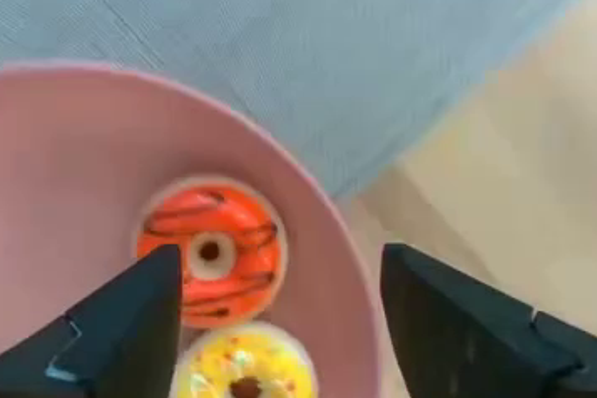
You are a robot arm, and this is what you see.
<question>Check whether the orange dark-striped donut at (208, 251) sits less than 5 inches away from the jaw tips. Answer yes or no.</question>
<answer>yes</answer>
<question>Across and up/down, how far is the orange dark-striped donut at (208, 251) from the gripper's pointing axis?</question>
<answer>left: 0.9 inches; down: 1.1 inches</answer>
